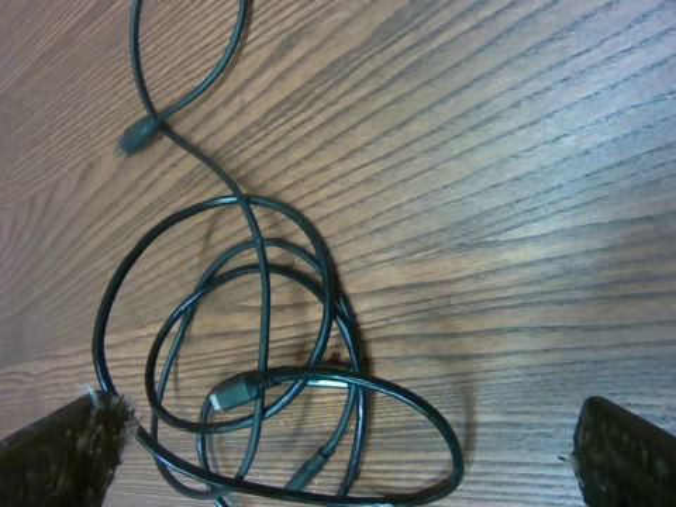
[INFO] TCP correction for the small plug at pixel x=137, y=135: left by 13.2cm, up by 2.1cm
[INFO] the small plug at pixel x=137, y=135 forward distance from tips along the tool axis: 20.3cm
